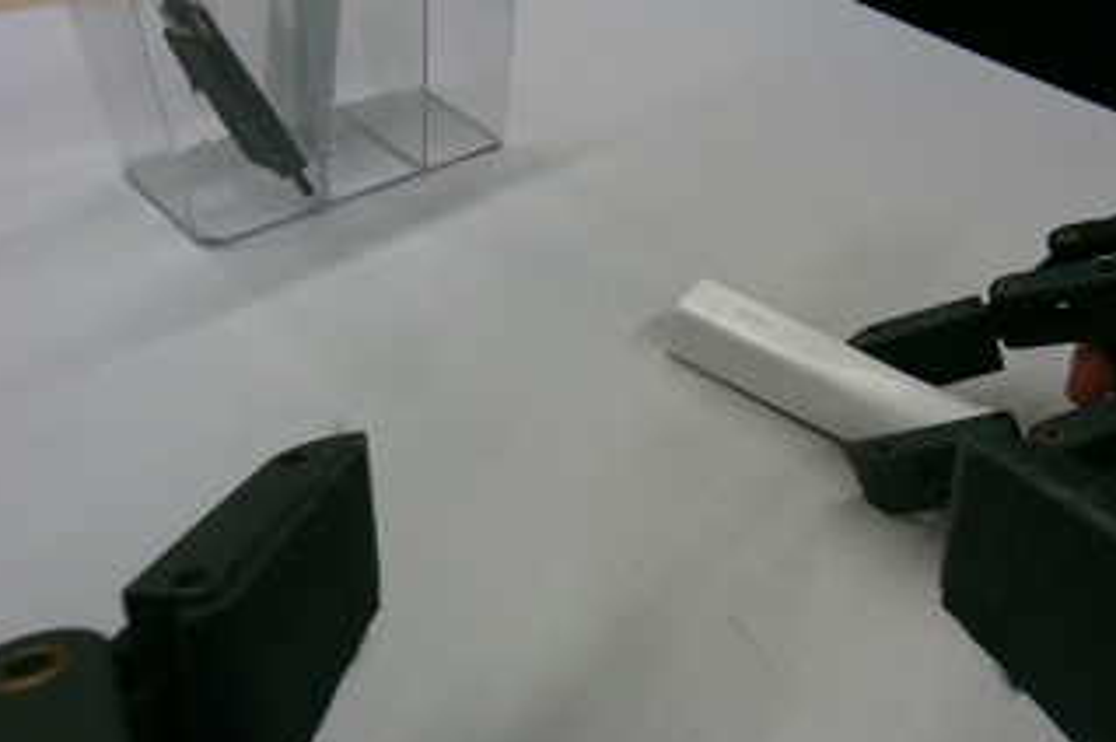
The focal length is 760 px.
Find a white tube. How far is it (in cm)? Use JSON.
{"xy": [739, 341], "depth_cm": 21.7}
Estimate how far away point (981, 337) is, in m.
0.211
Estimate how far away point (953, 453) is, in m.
0.183
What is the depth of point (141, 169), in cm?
23.7
